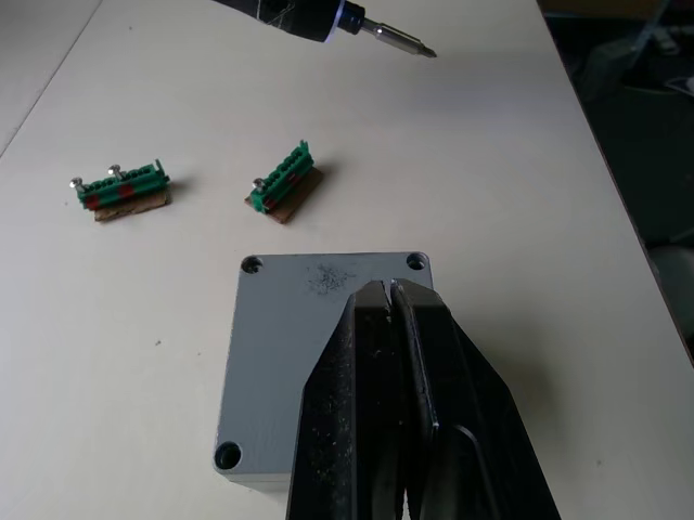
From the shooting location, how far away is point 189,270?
230mm

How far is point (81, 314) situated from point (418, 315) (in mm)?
207

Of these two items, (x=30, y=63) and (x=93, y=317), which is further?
(x=30, y=63)

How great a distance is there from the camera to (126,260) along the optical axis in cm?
23.3

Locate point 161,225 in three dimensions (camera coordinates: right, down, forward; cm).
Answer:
(-10.9, -1.9, 24.6)

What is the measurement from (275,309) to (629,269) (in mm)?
186

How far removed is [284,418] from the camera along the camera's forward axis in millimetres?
132

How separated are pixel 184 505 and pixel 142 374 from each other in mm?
62

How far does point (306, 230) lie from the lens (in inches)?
9.56

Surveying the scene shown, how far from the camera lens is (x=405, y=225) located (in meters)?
0.24

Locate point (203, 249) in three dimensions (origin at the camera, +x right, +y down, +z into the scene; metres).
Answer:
(-0.081, -0.005, 0.237)

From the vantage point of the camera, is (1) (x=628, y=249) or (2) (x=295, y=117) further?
(2) (x=295, y=117)

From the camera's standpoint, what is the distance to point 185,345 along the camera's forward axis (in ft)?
0.68

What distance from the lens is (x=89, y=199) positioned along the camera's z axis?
0.24m

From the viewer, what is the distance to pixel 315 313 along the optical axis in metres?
0.15

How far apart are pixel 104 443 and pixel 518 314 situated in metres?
0.20

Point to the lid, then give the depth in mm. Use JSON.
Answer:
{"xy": [326, 314], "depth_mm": 150}

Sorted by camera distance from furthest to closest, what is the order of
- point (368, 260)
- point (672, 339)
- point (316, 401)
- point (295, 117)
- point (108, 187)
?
point (295, 117) > point (108, 187) > point (672, 339) > point (368, 260) > point (316, 401)
